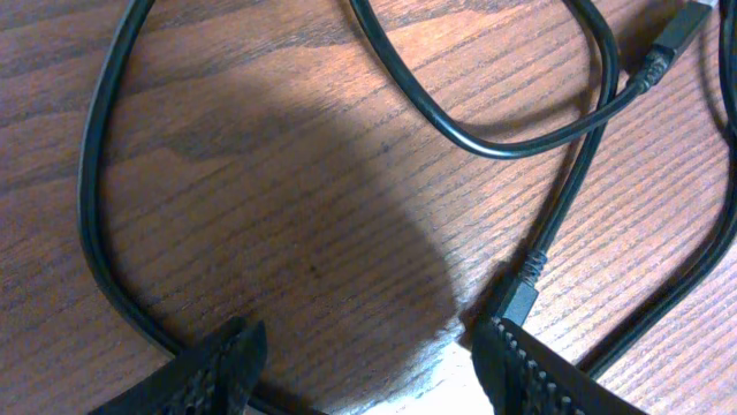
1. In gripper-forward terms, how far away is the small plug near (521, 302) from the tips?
1.3 centimetres
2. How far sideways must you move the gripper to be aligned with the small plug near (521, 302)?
4.4 centimetres to the right
